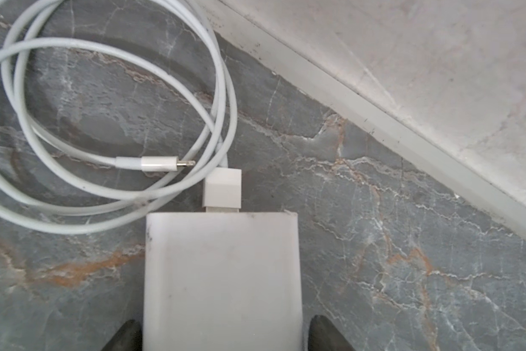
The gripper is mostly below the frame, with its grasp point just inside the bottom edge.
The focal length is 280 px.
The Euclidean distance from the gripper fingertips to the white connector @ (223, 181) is 49 millimetres.
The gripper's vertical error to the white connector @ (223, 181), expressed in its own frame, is 40 millimetres up.
